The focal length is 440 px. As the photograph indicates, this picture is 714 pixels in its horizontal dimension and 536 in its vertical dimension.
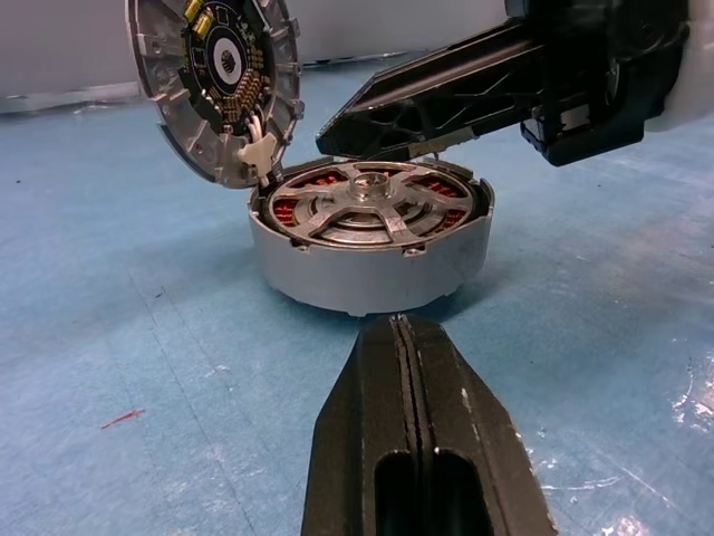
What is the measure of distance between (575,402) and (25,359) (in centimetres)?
17.7

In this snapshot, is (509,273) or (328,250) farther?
(509,273)

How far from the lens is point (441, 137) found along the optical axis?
0.147 metres

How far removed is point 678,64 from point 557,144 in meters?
0.036

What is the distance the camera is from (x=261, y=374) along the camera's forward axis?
5.47 inches

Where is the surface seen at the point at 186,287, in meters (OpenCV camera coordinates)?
(-0.071, 0.007, 0.183)

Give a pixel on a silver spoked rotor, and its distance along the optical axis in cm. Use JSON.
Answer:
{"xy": [374, 200], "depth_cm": 16.6}

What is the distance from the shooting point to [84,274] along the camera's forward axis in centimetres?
19.4

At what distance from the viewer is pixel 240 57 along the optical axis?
6.72 inches

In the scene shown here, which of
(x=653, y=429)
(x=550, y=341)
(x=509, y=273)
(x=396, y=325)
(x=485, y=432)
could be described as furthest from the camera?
(x=509, y=273)

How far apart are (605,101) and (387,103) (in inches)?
2.57

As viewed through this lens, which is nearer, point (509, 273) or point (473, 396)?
point (473, 396)

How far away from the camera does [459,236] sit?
143 millimetres

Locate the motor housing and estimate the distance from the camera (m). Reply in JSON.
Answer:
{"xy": [369, 250], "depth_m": 0.137}

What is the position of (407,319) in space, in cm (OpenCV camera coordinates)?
(1.0, 1.0, 8.9)

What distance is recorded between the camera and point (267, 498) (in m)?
0.106

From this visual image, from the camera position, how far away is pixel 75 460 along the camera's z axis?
0.114 metres

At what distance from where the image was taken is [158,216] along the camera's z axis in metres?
0.242

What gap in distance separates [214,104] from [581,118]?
125 mm
